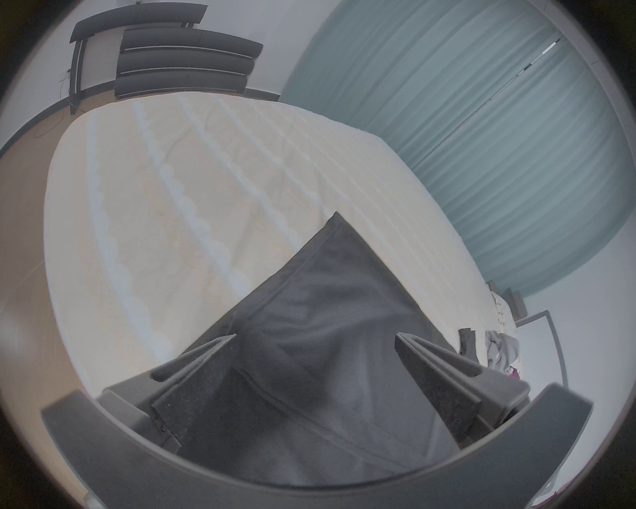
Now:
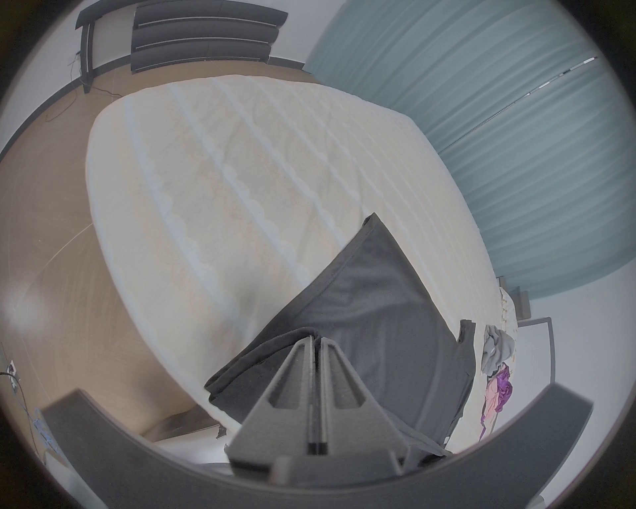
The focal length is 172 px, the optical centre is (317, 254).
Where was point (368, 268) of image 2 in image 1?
[332, 274]
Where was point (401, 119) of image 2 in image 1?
[370, 138]
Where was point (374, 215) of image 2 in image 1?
[336, 214]
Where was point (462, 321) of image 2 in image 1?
[460, 331]
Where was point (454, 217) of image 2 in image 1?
[433, 224]
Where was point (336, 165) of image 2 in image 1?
[293, 168]
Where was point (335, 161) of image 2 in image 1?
[292, 164]
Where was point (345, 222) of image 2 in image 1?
[302, 222]
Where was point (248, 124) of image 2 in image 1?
[198, 130]
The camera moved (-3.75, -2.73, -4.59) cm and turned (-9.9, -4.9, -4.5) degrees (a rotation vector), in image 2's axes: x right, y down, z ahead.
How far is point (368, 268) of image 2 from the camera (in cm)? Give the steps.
Match in image 1: (332, 274)
Lens distortion: small
Corrected for the turn = (332, 274) rotated by (9.9, 4.9, 4.5) degrees = (346, 246)
Parallax in x = 346 - 368 = -22 px
Pixels from centre = 346 - 317 = 29 px
Depth = (focal length * move right - pixels from centre * move ahead) / parallax = (172 * (-3.75) - 29 * (-4.59)) / (-22) = (-645 - (-133.11)) / (-22) = -511.89 / (-22) = 23.3 cm
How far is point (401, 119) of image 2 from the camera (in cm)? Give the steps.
Match in image 1: (370, 138)
Lens distortion: too large to triangulate
Depth: about 73.9 cm
